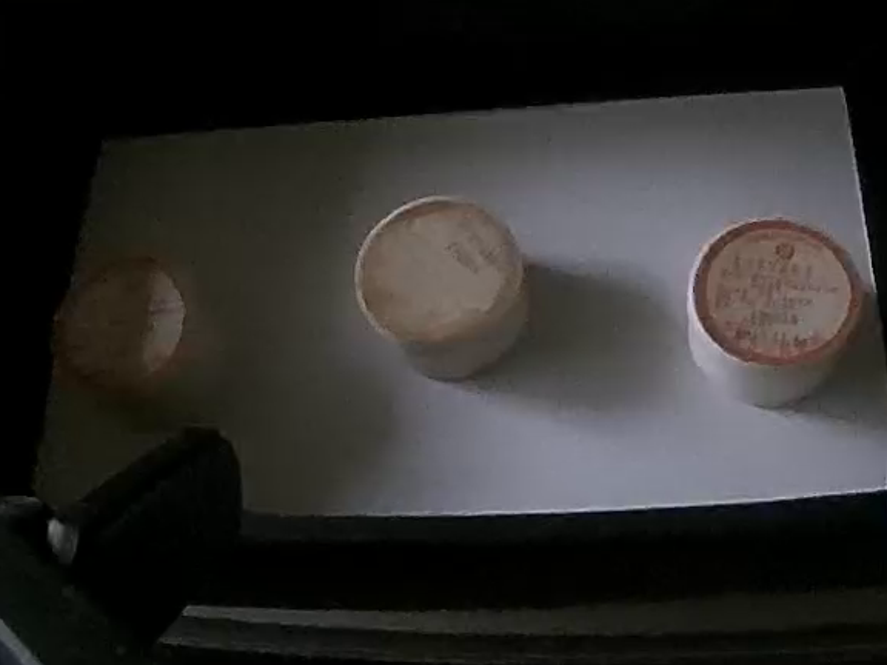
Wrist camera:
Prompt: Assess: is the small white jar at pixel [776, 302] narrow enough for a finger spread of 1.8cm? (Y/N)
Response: N

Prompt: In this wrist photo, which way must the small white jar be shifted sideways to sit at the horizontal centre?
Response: left

